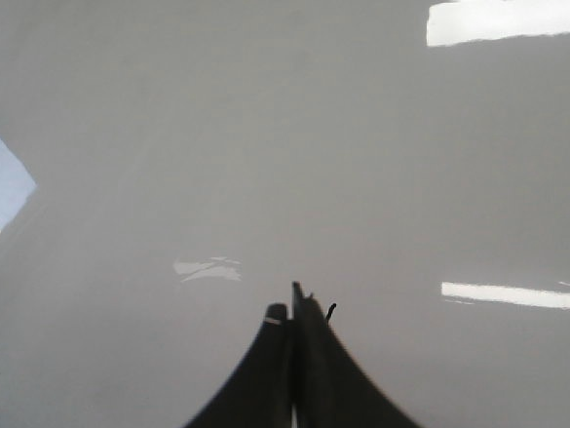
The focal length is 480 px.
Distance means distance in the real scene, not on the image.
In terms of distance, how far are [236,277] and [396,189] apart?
0.183m

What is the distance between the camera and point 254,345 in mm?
90

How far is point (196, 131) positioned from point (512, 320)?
0.375 meters

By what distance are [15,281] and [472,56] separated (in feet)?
1.906

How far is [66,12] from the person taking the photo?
66.5 centimetres

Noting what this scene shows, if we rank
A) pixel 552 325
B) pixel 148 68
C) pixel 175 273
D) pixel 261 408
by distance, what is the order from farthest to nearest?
pixel 148 68
pixel 175 273
pixel 552 325
pixel 261 408

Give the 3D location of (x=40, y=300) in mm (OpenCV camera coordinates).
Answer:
(-293, 104, 582)

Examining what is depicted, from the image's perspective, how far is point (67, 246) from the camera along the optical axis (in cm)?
58.5

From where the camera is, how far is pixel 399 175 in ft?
1.491

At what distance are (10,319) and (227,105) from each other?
14.62 inches

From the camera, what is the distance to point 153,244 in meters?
0.542

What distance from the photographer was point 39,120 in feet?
2.110

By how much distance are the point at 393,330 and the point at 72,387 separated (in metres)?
0.362

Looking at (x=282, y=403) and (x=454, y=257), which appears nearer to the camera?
(x=282, y=403)

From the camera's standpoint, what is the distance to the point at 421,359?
41.3 centimetres

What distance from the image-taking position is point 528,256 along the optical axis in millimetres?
399

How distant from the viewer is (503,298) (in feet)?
1.310

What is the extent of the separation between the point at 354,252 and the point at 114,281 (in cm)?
28.0

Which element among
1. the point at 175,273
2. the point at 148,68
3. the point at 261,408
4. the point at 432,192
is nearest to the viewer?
the point at 261,408

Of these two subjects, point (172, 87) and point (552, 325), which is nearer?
point (552, 325)

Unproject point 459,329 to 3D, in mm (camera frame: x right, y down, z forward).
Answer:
(147, 97, 407)

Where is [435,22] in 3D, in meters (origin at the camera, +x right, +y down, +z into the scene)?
(0.149, -0.189, 0.475)

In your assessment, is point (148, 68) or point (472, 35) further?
point (148, 68)
